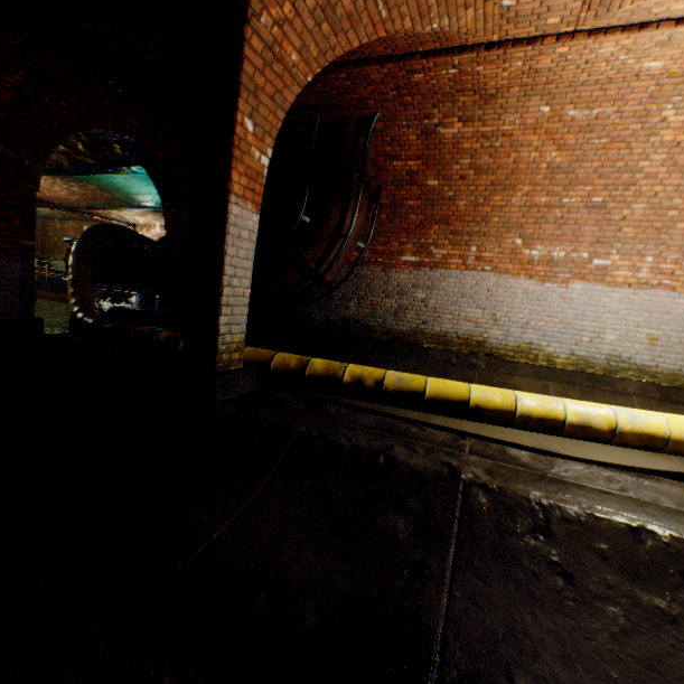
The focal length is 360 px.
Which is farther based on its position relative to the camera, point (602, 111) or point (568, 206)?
point (568, 206)

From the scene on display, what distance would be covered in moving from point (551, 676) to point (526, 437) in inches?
146

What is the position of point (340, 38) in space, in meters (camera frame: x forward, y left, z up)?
(3.47, 0.01, 2.98)

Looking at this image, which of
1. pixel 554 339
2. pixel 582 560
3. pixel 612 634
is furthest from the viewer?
pixel 554 339

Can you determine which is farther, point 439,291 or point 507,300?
point 439,291

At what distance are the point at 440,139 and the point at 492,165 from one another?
102cm

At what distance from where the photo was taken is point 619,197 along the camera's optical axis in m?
5.90

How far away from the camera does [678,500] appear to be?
2433 millimetres

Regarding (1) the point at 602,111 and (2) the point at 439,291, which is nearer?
(1) the point at 602,111

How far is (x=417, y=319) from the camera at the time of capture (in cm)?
760

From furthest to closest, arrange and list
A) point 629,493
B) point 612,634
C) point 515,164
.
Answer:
point 515,164 > point 629,493 > point 612,634

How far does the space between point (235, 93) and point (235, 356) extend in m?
2.32

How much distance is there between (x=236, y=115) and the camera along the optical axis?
118 inches

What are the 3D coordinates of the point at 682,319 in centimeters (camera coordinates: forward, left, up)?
(597, -567, 38)

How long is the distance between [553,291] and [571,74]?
3382mm

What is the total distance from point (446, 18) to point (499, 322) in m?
4.87

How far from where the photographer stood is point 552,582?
1862mm

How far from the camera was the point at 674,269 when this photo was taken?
5925 millimetres

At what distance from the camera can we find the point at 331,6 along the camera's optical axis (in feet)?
10.3

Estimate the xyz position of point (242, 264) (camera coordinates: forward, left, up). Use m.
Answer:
(3.48, 0.97, 0.76)

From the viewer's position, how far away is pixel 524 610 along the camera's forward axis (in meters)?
1.74

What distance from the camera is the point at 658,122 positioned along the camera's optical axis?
5055 mm

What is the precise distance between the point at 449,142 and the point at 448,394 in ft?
15.3
